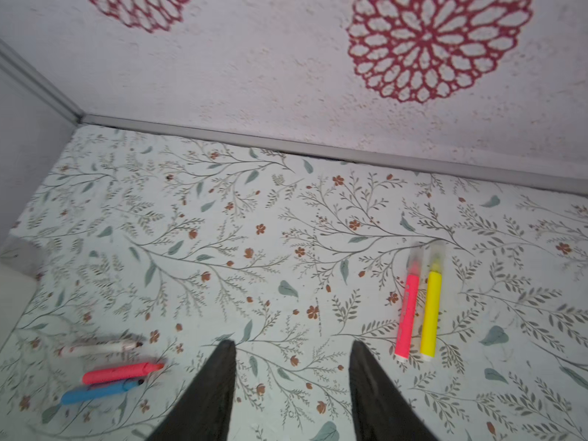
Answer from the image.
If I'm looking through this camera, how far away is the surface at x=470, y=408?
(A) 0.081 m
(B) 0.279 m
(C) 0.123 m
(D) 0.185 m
(B)
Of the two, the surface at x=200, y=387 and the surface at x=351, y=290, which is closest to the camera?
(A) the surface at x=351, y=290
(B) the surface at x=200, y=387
(B)
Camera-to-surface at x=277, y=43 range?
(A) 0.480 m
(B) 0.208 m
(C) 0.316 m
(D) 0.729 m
(C)
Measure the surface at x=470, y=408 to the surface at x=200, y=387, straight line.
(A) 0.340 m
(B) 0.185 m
(A)
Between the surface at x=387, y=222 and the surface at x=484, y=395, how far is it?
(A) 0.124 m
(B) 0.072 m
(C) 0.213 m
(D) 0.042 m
(C)
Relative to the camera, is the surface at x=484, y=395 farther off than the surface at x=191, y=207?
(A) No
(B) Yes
(A)
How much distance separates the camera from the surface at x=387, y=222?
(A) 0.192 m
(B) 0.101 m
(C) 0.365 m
(C)
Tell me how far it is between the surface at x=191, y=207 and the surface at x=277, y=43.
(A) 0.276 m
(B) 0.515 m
(A)
